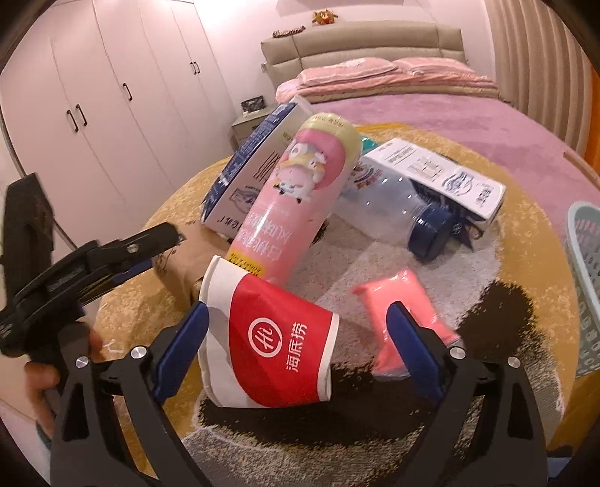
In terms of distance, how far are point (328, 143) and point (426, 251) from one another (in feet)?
0.32

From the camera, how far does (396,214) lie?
0.498ft

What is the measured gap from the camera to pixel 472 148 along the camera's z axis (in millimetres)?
558

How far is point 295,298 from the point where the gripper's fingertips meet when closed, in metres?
0.02

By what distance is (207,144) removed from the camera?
1.57m

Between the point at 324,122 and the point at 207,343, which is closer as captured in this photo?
the point at 207,343

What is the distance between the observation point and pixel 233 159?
7.33 inches

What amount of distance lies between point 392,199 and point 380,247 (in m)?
0.04

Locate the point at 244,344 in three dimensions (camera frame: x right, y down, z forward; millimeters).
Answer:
(-27, 49, 102)

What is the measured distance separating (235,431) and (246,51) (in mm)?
2458

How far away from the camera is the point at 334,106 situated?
1133 mm

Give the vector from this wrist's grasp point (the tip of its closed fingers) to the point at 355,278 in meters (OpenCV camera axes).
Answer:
(0.039, -0.010, 0.035)

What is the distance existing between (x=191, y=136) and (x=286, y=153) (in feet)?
5.23

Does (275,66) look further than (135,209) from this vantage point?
Yes

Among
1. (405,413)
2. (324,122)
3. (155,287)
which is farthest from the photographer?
(155,287)

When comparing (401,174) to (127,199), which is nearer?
(401,174)

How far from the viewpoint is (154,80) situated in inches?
36.97

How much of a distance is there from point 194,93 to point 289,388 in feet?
6.34

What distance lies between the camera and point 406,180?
163 millimetres

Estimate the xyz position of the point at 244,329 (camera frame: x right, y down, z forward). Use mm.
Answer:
(-27, 41, 103)

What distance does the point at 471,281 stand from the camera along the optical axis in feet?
0.43

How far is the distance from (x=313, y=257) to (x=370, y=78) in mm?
1483

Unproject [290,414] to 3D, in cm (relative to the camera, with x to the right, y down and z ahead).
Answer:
(-0.6, 10.4, 11.1)

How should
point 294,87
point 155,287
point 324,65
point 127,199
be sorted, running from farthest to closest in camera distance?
point 324,65 > point 294,87 > point 127,199 > point 155,287

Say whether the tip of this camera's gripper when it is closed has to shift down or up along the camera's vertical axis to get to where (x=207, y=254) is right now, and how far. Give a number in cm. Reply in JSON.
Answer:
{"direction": "up", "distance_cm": 2.8}

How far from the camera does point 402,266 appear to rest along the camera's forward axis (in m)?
0.16

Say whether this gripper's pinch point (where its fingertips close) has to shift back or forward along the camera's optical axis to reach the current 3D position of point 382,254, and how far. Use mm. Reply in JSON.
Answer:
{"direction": "forward", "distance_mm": 42}
